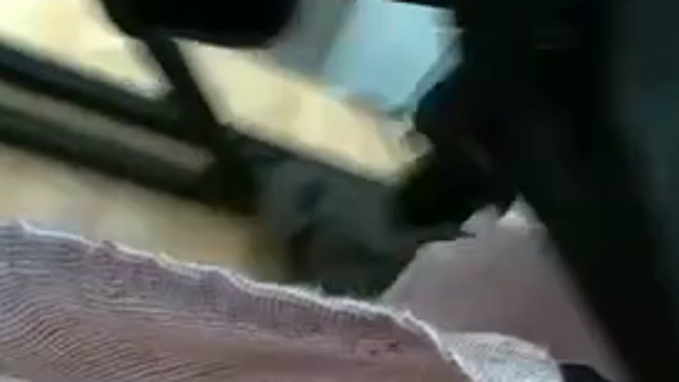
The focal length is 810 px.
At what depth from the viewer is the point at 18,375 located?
110 millimetres

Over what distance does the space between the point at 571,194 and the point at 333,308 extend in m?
0.056

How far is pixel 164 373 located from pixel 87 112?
1.615ft

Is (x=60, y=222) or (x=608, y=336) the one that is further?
(x=60, y=222)

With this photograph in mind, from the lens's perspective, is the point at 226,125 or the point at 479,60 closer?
the point at 479,60

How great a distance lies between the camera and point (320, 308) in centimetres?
9.5

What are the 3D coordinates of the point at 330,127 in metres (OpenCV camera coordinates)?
(-0.004, -0.052, 0.687)

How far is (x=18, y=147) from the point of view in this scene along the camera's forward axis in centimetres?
53.6

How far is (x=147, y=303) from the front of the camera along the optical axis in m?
0.104

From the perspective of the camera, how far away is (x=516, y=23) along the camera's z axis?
13.0 centimetres

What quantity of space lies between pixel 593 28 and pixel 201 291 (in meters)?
0.071

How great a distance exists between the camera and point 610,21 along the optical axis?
121mm

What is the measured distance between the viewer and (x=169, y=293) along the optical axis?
103mm

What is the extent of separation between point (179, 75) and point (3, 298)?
420 millimetres

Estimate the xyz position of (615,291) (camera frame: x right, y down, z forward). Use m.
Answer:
(0.045, 0.016, 0.127)

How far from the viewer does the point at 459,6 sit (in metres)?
0.137

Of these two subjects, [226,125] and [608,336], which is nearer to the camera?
[608,336]

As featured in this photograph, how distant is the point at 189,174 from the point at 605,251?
0.459 m

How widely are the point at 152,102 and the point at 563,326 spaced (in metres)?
0.489

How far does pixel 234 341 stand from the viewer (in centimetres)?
10.1

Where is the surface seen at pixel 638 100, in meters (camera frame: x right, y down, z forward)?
(0.047, -0.015, 0.123)
